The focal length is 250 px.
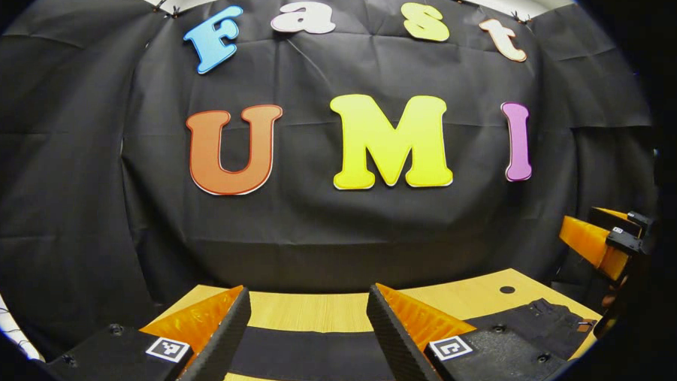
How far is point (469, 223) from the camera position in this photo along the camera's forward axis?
28.80 inches

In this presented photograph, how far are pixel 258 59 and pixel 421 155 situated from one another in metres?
0.629

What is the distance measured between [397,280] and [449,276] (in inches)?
8.20

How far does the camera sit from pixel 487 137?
2.299 ft

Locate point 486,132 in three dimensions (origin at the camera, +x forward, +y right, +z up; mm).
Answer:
(702, 520, 227)

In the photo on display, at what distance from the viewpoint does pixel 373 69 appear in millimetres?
665

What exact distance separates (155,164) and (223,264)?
0.437 m

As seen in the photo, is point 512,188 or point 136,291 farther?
point 512,188

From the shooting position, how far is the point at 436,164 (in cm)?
69.8

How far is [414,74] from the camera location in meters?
0.667

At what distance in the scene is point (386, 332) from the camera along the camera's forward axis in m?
0.100

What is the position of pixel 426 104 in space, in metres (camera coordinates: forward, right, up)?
(0.672, 0.279, 0.301)

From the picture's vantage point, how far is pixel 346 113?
657mm

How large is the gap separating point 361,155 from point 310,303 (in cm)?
53.3

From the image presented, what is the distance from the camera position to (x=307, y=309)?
63.4cm

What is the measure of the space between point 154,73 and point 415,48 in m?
0.934

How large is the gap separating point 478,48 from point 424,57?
0.919 ft

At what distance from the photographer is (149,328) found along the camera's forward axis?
0.063m

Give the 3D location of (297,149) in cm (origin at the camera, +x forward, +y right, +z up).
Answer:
(66.3, -11.3, 13.3)
